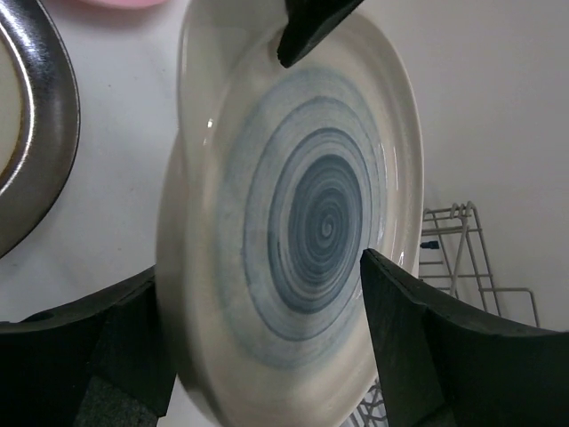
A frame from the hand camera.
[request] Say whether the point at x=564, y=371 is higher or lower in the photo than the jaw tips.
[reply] lower
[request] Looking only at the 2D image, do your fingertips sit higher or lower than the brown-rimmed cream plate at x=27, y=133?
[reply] lower
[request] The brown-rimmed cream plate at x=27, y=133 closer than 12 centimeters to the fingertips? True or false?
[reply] false
